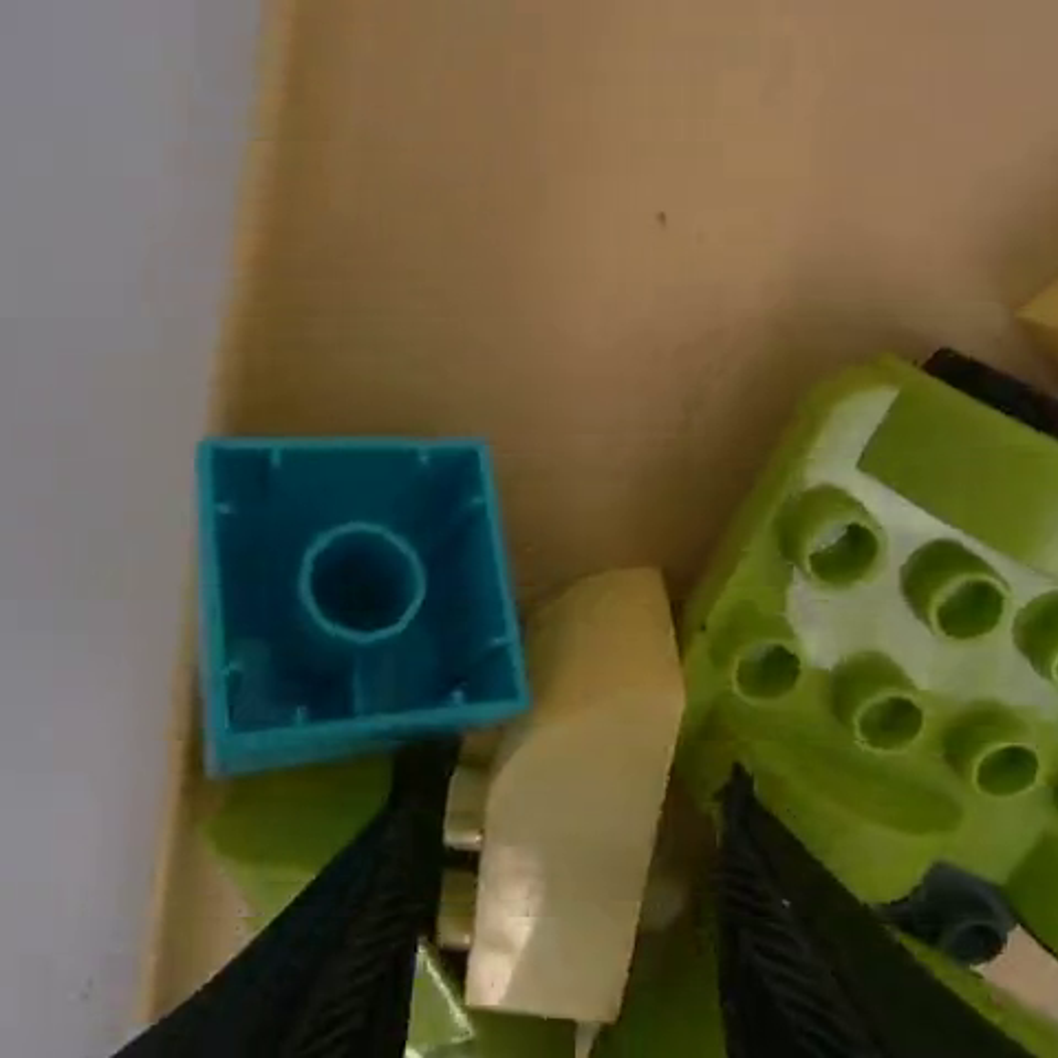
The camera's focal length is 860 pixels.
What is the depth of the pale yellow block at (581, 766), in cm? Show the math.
Actual span ~ 5.6 cm
Edge pixels: (532, 1014), (621, 571)
Apparent span = sqrt((621 - 532)**2 + (1014 - 571)**2) = 452 px
Distance from the camera = focal length * actual span / apparent span = 860 * 5.6 / 452 = 10.7 cm
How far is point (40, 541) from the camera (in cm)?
12.6
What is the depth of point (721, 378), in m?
0.111
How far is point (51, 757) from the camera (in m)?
0.141
